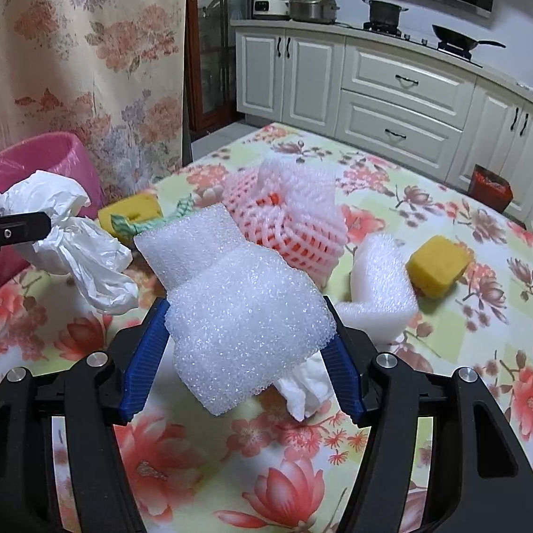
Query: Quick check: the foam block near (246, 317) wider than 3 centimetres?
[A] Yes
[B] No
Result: A
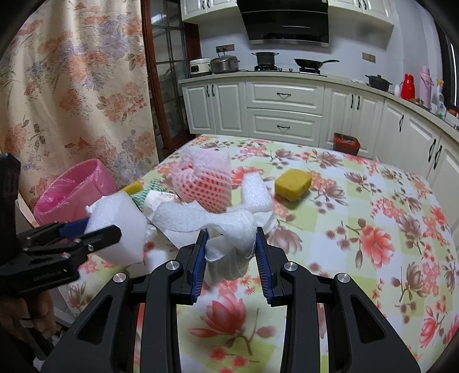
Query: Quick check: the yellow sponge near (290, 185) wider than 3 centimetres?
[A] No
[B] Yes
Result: B
